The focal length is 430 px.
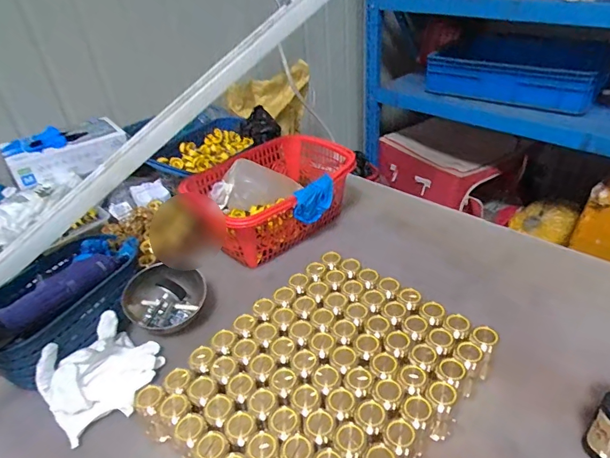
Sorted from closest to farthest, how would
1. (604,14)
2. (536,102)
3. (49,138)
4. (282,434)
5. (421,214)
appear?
(282,434) < (421,214) < (49,138) < (604,14) < (536,102)

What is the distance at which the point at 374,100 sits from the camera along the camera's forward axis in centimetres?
152.9

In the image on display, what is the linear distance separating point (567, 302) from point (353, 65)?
3.903 ft

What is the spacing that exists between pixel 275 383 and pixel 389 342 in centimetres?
13.7

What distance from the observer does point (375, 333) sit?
0.502 metres

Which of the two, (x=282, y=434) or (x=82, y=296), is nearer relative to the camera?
(x=282, y=434)

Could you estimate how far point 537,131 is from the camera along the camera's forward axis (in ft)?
4.163

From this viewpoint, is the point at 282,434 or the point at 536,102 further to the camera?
the point at 536,102

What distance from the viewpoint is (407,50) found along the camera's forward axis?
5.040ft

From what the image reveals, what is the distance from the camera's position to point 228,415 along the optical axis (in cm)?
42.7

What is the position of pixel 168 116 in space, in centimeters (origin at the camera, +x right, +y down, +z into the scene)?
(-19.7, -16.1, 61.5)

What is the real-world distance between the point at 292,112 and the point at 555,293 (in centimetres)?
81.2

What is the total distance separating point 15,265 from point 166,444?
341mm

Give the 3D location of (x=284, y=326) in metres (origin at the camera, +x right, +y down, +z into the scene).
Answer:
(-0.025, 0.119, 0.521)

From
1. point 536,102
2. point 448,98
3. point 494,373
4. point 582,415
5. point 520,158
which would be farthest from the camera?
point 520,158

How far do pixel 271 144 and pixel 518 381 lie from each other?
57.0 centimetres

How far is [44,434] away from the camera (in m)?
0.486

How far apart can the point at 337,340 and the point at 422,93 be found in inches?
45.64

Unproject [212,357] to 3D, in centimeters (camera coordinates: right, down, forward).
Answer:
(-10.6, 14.7, 48.8)

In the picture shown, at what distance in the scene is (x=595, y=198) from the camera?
119.8 cm

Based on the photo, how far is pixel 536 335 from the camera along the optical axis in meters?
0.546

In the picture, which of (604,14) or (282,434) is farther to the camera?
(604,14)

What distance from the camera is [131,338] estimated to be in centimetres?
59.4
